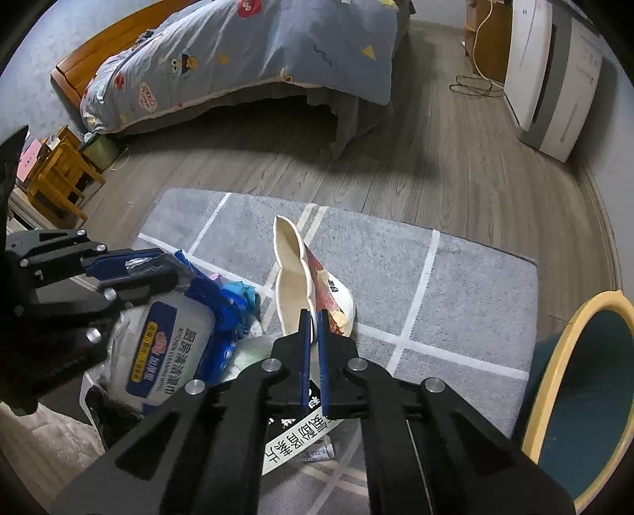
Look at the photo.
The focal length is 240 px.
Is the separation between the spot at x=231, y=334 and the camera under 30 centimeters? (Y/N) Y
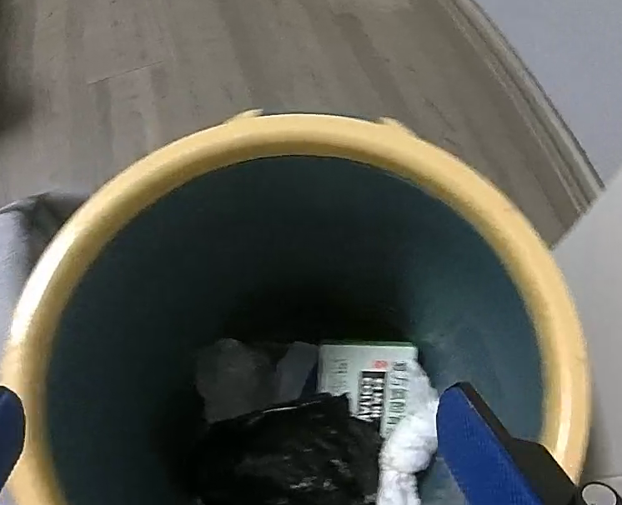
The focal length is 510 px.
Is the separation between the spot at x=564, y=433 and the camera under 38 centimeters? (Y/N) Y
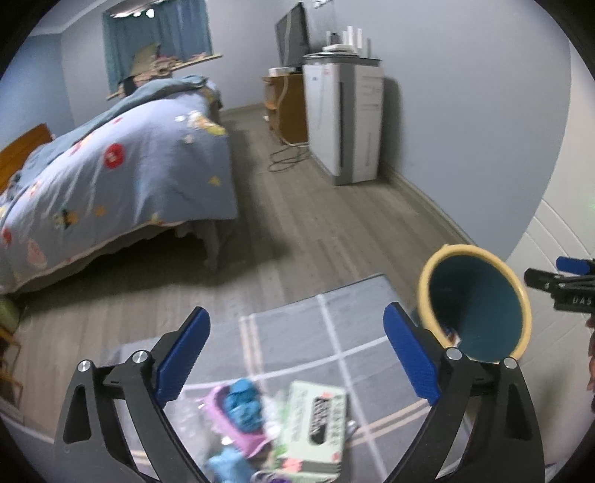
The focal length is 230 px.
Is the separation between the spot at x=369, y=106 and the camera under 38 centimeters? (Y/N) N
